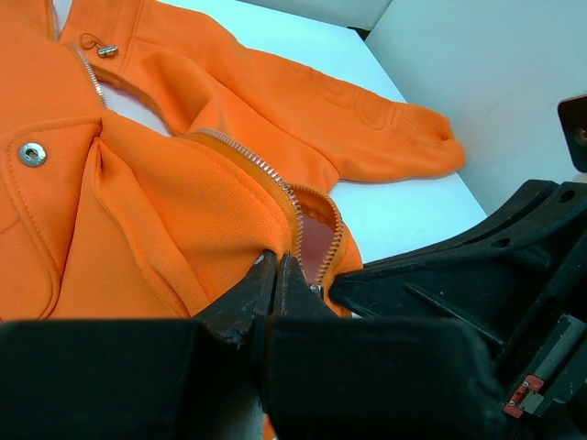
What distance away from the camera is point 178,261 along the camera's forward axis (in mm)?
159

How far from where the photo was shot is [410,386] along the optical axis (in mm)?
30

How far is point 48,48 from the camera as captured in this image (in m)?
0.329

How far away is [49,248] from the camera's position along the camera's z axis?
209 millimetres

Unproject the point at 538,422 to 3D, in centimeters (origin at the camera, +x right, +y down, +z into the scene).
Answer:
(10.4, 8.4, 15.1)

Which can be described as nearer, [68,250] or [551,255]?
[551,255]

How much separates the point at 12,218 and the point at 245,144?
0.271m

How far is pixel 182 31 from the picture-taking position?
47.9 centimetres

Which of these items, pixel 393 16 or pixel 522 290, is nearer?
pixel 522 290

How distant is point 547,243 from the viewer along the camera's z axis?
15.0cm

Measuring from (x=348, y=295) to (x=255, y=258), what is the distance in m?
0.053

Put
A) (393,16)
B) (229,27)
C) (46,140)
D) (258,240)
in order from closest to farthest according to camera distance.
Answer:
(258,240), (46,140), (229,27), (393,16)

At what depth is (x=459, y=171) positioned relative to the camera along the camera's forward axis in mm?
744

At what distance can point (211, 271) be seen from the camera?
0.158m

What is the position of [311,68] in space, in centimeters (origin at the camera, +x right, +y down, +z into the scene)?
(3.0, -25.9, 60.0)

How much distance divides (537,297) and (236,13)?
0.649 meters

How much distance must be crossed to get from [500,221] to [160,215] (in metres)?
0.164

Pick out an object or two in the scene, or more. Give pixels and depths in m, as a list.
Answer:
- zipper [248,156]: 0.153 m
